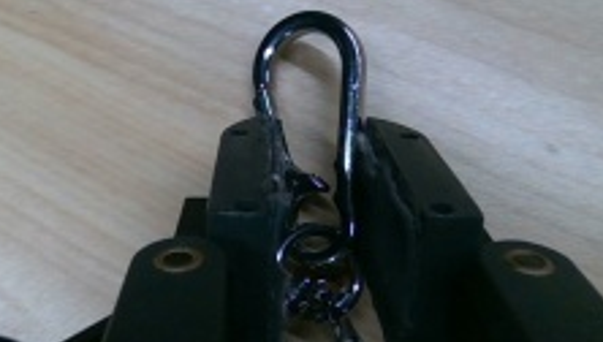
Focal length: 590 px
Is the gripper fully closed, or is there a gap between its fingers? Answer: It is partly open, with a gap between its fingers.
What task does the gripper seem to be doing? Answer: It seems to be picking up or holding a metal hook attached to a chain.
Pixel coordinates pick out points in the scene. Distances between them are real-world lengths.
Between the spot at pixel (468, 153) and the spot at pixel (452, 223), what's the distance? Tell me briefly. Answer: About 45 mm apart.
What is the Euclidean distance between the spot at pixel (74, 223) and the metal snap hook at (311, 69)? Tell me briefly. Answer: approx 54 mm
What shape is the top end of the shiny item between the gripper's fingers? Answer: It is a rounded, upside-down U shape.
